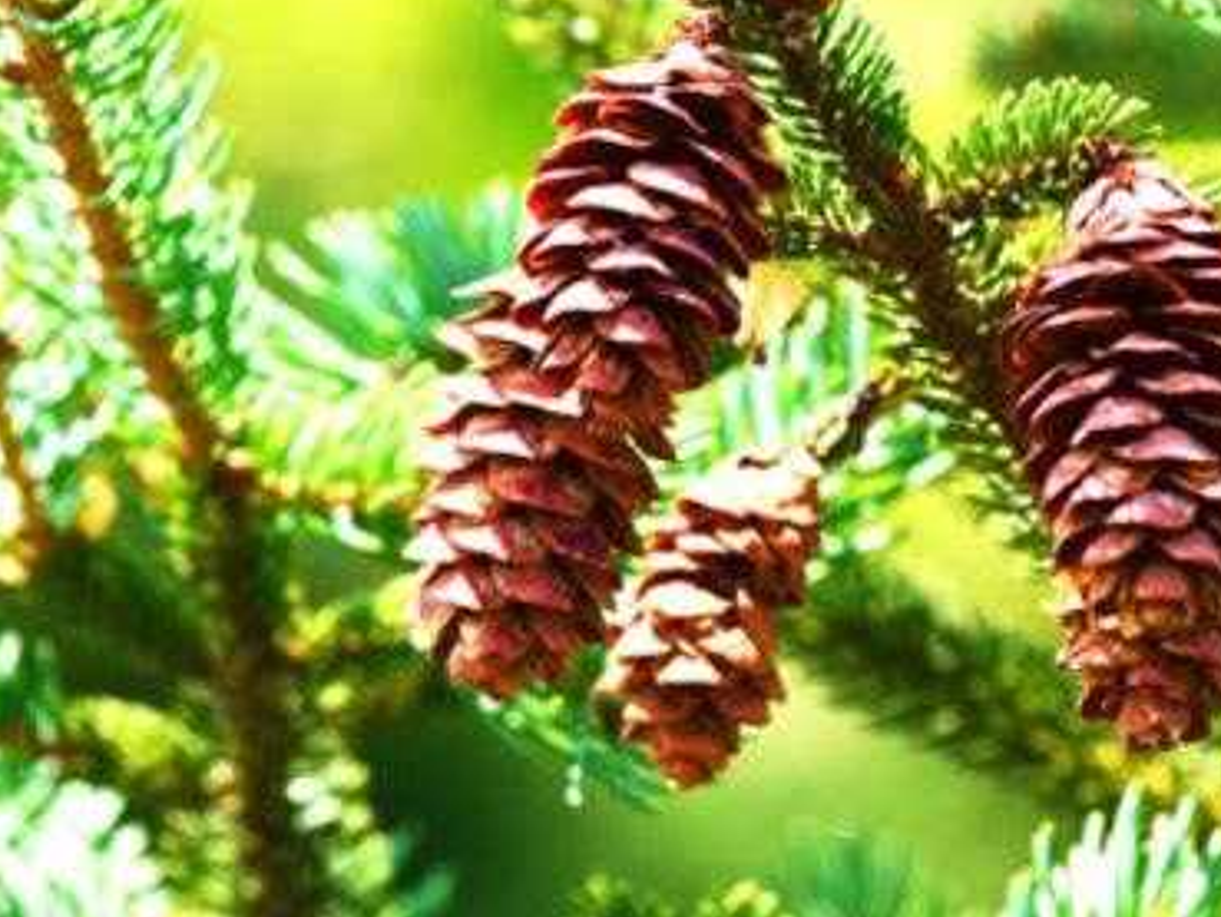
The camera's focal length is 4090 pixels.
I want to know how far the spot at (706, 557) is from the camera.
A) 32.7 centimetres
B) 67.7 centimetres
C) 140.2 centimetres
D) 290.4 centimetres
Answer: A
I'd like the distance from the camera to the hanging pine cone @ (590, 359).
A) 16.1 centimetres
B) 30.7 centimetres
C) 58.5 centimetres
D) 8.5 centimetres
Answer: B
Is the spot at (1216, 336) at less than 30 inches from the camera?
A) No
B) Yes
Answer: B
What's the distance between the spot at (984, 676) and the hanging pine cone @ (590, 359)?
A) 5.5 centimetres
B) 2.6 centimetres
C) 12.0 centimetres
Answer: C
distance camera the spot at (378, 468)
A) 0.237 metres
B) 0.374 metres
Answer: B
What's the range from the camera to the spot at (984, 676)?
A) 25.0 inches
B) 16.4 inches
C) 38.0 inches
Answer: B
